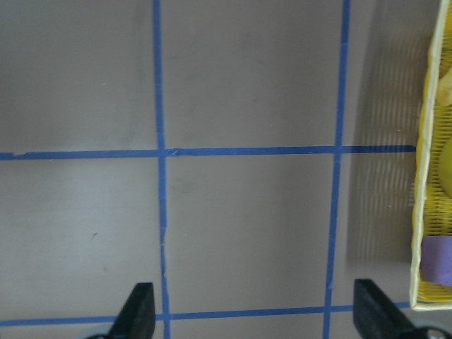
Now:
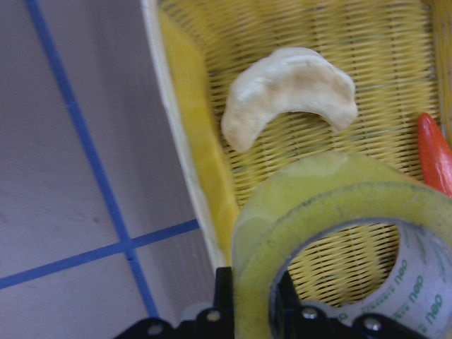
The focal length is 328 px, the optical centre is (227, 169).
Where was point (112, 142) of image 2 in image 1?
[355, 76]
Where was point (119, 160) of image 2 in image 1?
[354, 89]
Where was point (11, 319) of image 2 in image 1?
[245, 178]
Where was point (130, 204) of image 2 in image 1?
[350, 121]
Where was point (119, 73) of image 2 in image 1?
[376, 32]
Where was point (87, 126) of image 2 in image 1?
[344, 61]
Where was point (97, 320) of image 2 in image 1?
[298, 197]
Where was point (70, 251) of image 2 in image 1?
[301, 142]
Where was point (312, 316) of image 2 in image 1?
on the gripper
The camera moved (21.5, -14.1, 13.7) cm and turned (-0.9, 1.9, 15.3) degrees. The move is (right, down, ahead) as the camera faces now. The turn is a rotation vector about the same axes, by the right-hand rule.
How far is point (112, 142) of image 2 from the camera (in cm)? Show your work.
In image 1: (355, 76)
Lens distortion: small
Without the rotation = (355, 76) rotated by (0.9, -1.9, -15.3) degrees = (314, 43)
Parallax in x = 314 - 112 = 202 px
Pixels from centre = 314 - 227 = 87 px
Depth = (focal length * move right - pixels from centre * move ahead) / parallax = (328 * 21.5 - 87 * 13.7) / 202 = (7052 - 1191.9) / 202 = 5860.1 / 202 = 29.0 cm
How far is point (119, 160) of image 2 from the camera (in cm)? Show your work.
In image 1: (354, 89)
Lens distortion: small
Without the rotation = (354, 89) rotated by (0.9, -1.9, -15.3) degrees = (316, 55)
Parallax in x = 316 - 119 = 197 px
Pixels from centre = 316 - 227 = 89 px
Depth = (focal length * move right - pixels from centre * move ahead) / parallax = (328 * 21.5 - 89 * 13.7) / 197 = (7052 - 1219.3) / 197 = 5832.7 / 197 = 29.6 cm
